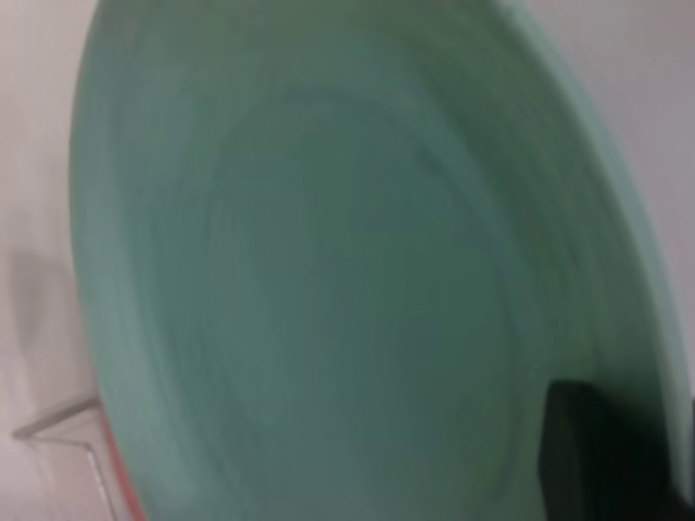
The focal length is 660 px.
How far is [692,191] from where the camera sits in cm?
40.6

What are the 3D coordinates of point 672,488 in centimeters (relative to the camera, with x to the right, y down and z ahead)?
(5.2, 3.5, 10.4)

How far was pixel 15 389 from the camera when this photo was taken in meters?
0.358

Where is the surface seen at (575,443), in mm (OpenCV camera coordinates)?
(36, 27, 102)

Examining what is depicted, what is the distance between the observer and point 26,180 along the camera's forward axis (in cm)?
39.0

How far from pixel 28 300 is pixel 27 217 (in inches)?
1.93

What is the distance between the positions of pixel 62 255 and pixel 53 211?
0.028m

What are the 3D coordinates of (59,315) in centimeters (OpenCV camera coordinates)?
(-16.1, 2.8, 38.0)

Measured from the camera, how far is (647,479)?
0.093m

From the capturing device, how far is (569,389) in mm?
120

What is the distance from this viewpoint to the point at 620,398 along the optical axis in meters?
0.124

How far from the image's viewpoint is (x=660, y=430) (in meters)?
0.112

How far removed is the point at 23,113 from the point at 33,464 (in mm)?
204

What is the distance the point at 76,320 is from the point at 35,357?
0.030 metres

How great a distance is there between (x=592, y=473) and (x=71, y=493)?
33.5 centimetres

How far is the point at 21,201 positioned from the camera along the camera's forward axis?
38.5 centimetres

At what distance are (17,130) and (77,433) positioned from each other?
0.181 meters

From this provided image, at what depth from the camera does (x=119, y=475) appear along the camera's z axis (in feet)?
1.231
